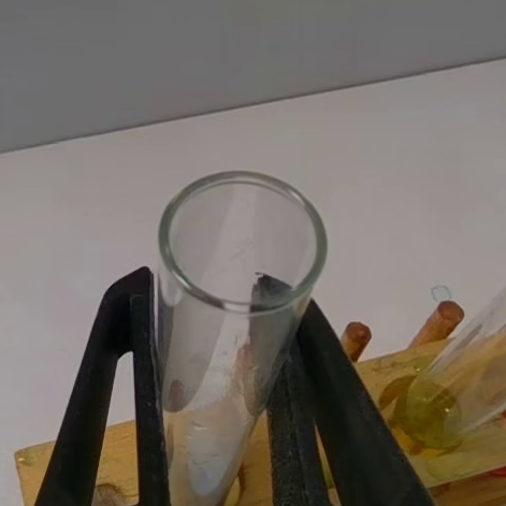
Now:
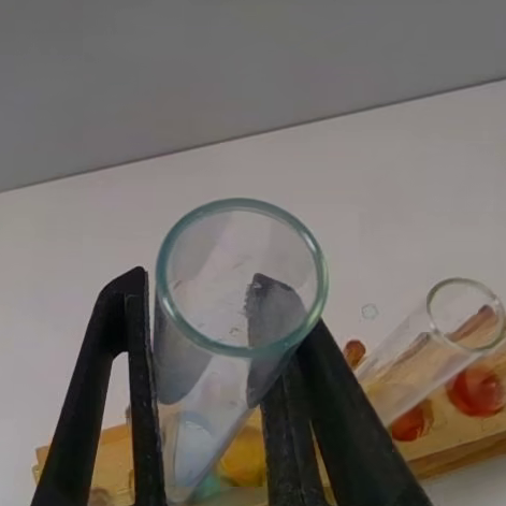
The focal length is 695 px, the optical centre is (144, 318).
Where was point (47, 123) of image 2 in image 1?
[52, 68]
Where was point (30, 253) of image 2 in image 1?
[27, 225]
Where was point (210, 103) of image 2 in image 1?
[242, 57]
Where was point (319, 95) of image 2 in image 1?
[368, 55]
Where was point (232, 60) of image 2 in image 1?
[271, 0]
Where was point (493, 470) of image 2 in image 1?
out of view
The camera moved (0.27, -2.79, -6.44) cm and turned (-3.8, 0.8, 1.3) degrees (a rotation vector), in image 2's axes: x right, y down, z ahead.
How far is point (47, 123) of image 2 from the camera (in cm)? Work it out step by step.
In image 1: (52, 68)
Lens distortion: small
Without the rotation = (52, 68) rotated by (3.8, -0.8, -1.3) degrees = (33, 16)
Disparity in y = 16 − 123 = -107 px
Pixels from centre = 16 − 318 = -302 px
Depth = (focal length × move down − pixels from centre × move ahead) / disparity = (695 × (-2.79) − (-302) × (-6.44)) / (-107) = (-1939.05 − 1944.88) / (-107) = -3883.93 / (-107) = 36.3 cm
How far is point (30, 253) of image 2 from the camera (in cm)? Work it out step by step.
In image 1: (27, 225)
Lens distortion: small
Without the rotation = (27, 225) rotated by (3.8, -0.8, -1.3) degrees = (13, 180)
Disparity in y = 180 − 253 = -73 px
Pixels from centre = 180 − 318 = -138 px
Depth = (focal length × move down − pixels from centre × move ahead) / disparity = (695 × (-2.79) − (-138) × (-6.44)) / (-73) = (-1939.05 − 888.72) / (-73) = -2827.77 / (-73) = 38.7 cm
